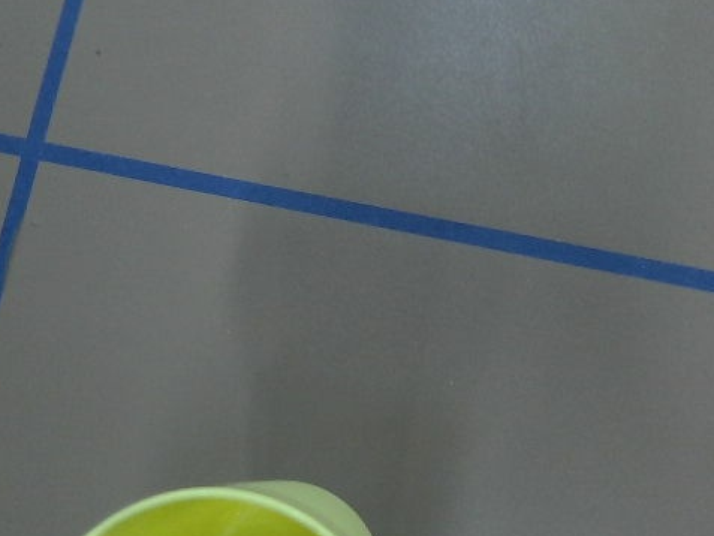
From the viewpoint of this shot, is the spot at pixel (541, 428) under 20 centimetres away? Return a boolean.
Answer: false
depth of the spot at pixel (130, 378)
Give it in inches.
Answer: 13.1 inches
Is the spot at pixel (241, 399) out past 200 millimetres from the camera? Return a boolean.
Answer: true
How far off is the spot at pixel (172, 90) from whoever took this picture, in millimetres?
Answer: 347 millimetres
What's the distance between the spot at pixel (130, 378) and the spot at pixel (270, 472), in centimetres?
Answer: 8.2 centimetres
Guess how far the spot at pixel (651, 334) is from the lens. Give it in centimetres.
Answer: 31.8 centimetres
